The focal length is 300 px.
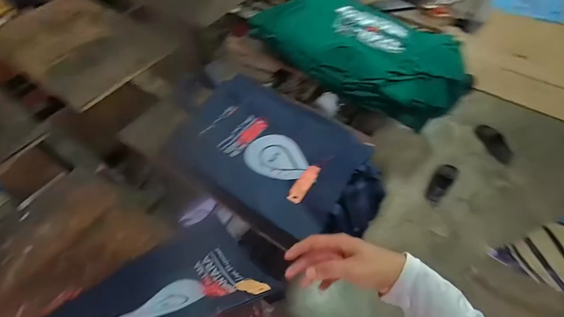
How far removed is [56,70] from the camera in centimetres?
104.7

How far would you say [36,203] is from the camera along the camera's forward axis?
0.718 meters

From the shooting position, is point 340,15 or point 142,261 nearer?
point 142,261

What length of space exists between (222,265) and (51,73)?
37.68 inches

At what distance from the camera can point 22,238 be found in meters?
0.669

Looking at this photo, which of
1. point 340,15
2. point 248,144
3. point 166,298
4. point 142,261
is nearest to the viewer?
point 166,298

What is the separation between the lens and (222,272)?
611mm

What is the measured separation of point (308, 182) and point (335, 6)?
70.5cm

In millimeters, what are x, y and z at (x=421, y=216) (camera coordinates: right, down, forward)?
(840, 350, 1791)

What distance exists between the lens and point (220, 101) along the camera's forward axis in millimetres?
850

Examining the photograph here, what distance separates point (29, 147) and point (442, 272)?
6.634 ft

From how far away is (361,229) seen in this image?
2.172 feet

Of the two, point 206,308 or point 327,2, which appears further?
point 327,2

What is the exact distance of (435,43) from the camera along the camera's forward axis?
924mm

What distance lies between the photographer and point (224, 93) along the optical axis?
0.855 metres

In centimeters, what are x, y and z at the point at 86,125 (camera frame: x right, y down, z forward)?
(-90.2, -15.0, 136.6)

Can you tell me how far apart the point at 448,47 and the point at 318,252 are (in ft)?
2.650

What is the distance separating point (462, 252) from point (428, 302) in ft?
5.091

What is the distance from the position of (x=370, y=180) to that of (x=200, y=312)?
0.418 meters

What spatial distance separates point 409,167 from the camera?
6.594 ft

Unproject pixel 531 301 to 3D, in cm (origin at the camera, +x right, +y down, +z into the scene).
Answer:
(118.3, 67.8, 140.8)

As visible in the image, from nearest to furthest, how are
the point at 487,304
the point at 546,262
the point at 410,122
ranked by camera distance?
1. the point at 410,122
2. the point at 546,262
3. the point at 487,304

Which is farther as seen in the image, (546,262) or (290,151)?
(546,262)
